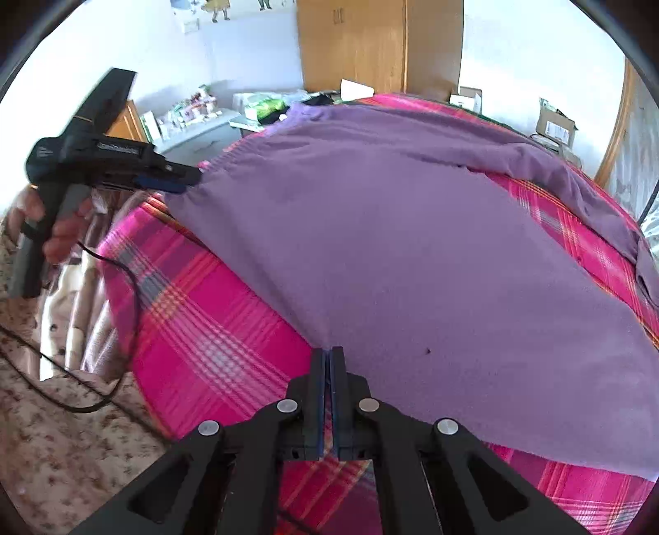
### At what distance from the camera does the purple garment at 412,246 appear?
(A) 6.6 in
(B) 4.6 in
A

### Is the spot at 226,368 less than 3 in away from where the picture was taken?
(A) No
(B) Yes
A

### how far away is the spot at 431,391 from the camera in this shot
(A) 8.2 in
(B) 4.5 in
B

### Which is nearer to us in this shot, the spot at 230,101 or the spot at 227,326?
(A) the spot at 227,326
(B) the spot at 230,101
A

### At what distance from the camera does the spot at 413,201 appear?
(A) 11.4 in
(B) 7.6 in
B

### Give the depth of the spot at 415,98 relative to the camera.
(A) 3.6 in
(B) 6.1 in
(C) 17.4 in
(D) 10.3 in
C

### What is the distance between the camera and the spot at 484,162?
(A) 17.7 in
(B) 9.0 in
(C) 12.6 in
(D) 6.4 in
B

